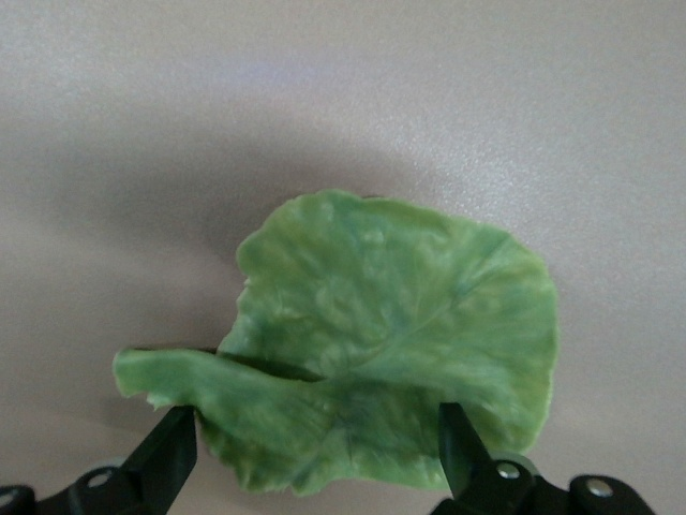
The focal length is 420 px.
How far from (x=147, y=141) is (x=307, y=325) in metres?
0.08

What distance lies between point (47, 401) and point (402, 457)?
0.13 m

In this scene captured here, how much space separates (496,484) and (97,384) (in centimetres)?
13.4

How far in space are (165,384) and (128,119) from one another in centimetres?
8.7

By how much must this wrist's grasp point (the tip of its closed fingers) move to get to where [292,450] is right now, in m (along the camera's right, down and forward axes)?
(-0.007, 0.003, -0.027)

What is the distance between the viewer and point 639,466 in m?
0.15

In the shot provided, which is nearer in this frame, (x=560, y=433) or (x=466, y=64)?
(x=466, y=64)

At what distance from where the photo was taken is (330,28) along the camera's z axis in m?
0.13

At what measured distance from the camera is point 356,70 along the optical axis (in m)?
0.13

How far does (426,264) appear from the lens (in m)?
0.13

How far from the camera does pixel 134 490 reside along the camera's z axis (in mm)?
108

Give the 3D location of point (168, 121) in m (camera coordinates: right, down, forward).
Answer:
(-0.056, -0.044, 0.131)

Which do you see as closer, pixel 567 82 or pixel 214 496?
pixel 567 82

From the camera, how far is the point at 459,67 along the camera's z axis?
0.418 ft

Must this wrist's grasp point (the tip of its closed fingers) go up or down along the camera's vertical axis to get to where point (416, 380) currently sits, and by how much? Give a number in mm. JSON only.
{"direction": "up", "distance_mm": 19}

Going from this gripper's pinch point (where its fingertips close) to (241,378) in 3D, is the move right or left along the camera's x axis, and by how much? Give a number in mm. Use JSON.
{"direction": "left", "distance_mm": 23}

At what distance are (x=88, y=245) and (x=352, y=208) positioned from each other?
8.9cm

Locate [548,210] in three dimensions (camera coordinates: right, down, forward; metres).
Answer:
(0.066, -0.016, 0.134)

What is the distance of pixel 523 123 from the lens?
13.0 cm

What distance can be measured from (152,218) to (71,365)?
0.06 meters

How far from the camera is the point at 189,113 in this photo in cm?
13.0

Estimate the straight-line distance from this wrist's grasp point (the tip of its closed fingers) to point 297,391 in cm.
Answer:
3.3

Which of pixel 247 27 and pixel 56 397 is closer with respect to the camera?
pixel 247 27

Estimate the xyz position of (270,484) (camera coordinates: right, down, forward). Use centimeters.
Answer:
(-2.5, 7.5, 13.7)

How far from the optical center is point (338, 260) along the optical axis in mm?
132
